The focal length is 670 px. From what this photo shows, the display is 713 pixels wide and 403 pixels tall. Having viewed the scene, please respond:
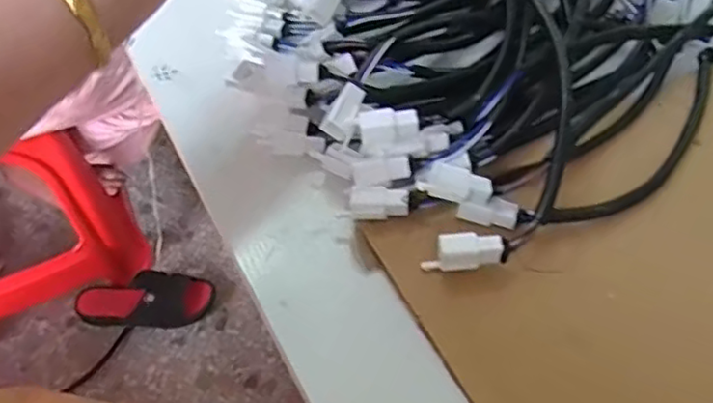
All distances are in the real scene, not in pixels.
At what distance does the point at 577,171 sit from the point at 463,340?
125 millimetres

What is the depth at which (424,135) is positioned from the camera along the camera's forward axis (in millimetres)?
361

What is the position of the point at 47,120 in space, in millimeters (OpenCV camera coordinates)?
(-416, -109, 902)

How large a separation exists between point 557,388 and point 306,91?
0.209 metres

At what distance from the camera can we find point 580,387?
301mm

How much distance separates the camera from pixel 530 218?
0.345 m

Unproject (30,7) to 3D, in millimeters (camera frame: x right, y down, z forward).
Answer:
(-130, -77, 268)

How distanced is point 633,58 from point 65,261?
3.220 feet

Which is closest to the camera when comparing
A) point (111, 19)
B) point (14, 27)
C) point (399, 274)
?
point (14, 27)

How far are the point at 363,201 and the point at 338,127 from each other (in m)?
0.045

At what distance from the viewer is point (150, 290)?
3.843 feet

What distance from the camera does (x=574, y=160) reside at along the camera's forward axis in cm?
38.0

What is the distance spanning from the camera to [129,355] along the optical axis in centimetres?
116.4

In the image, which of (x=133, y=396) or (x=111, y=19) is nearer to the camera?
(x=111, y=19)

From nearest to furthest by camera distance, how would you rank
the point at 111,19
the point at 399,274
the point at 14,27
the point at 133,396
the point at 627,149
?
the point at 14,27 < the point at 111,19 < the point at 399,274 < the point at 627,149 < the point at 133,396

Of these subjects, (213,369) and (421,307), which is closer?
(421,307)

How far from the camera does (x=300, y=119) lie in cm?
39.6

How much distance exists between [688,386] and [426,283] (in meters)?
0.127

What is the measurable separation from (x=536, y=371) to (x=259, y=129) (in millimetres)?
206

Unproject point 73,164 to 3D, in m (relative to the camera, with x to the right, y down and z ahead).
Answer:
(-0.443, -0.057, 1.049)

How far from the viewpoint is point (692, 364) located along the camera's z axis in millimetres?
309

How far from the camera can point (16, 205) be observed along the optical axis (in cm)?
135.2
